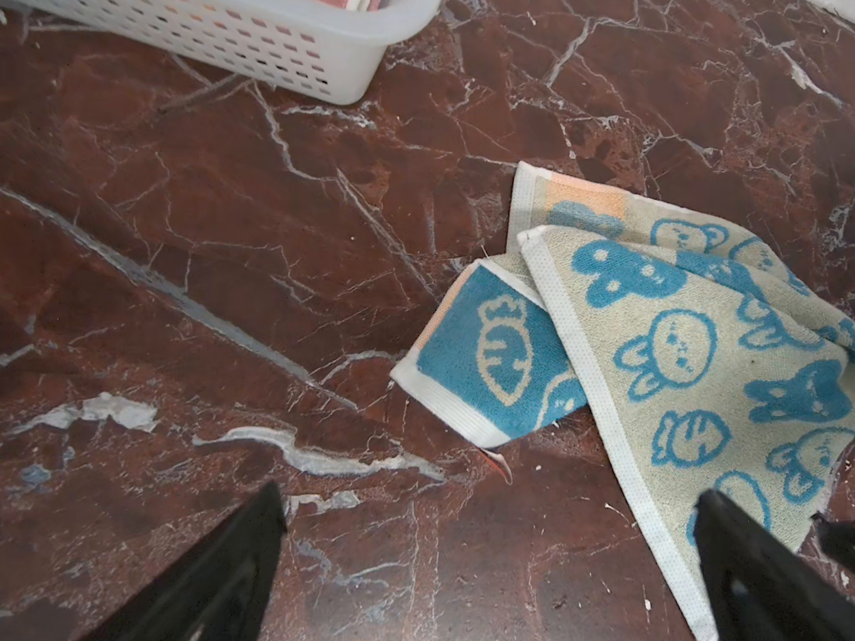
[request] To center the gripper on the cream-and-blue towel at x=734, y=382, go left or right? Return JSON.
[reply] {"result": "right"}
[request] You're looking through the wrist camera. How would you move to aim straight at the white basket at x=327, y=55, in meters? Return JSON. Use signs: + is right and up.
[reply] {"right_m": -0.075, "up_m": 0.085}
[request] How deep is the white basket at x=327, y=55 relative to the fingertips, in the gripper's pointing direction, in meters? Return JSON.
[reply] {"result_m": 0.169}
[request] After a 0.076 meters push forward along its pointing axis, is the end effector still shy of the cream-and-blue towel at x=734, y=382? Return JSON.
[reply] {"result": true}
